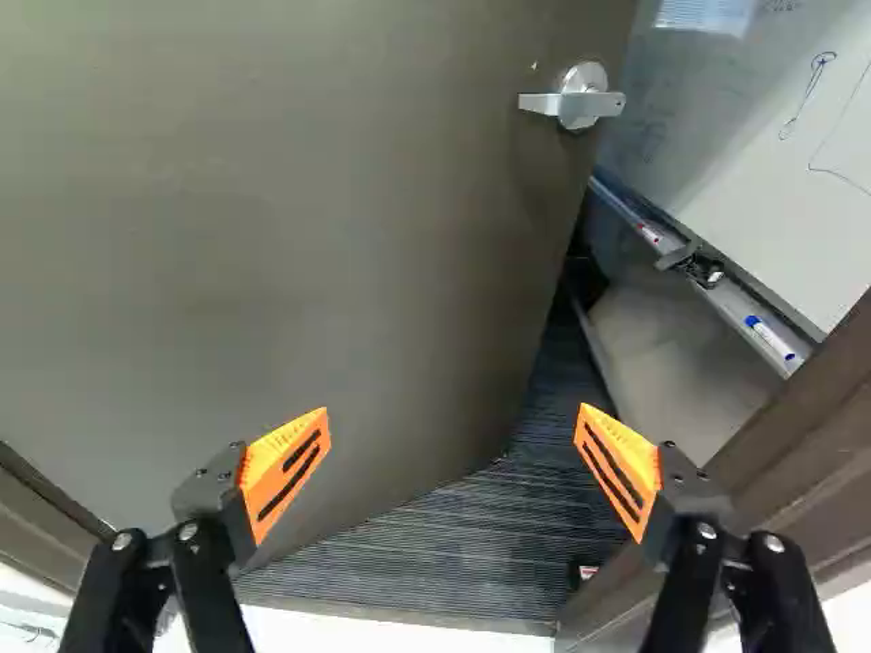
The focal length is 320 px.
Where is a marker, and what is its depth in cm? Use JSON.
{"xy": [751, 320], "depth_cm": 63.3}
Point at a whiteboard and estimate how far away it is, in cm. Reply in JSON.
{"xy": [742, 135], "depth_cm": 71.7}
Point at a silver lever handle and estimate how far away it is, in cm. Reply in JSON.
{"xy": [581, 101], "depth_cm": 42.2}
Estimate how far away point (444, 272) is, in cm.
55.0
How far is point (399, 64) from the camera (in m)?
0.359
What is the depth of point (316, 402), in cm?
59.0
